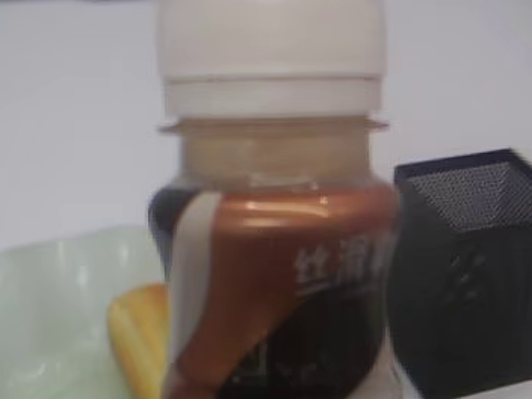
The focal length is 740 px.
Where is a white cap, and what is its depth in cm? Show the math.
Position in the image: (256, 44)
Edge pixels: (159, 44), (383, 44)
Size in the image = 383 - 159 = 224 px
Real size ~ 2.8 cm
Depth = focal length * real size / size in the image = 740 * 2.8 / 224 = 9.2 cm
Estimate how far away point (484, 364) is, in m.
0.402
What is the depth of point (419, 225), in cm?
37.4
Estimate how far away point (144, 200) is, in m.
0.567
